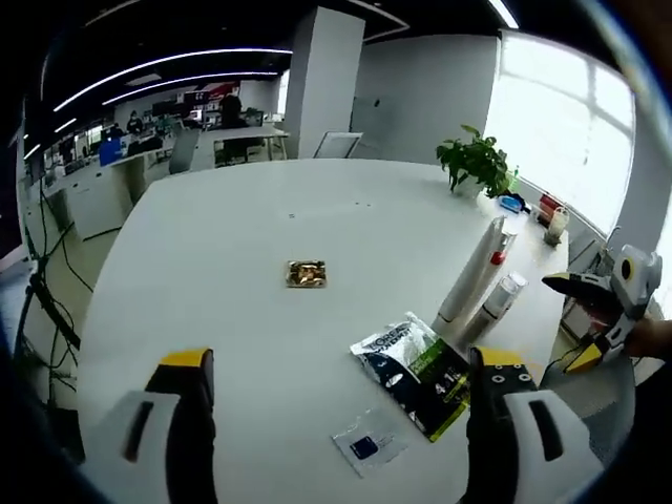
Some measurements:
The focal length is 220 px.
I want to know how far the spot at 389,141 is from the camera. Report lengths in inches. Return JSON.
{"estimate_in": 116.5}
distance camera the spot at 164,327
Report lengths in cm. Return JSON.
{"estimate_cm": 22.6}
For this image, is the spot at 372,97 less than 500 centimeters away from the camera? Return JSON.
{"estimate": true}
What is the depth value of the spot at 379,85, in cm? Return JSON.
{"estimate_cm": 271.8}
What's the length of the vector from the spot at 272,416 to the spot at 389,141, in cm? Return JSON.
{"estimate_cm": 341.0}
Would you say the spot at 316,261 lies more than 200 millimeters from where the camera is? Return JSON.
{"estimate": true}
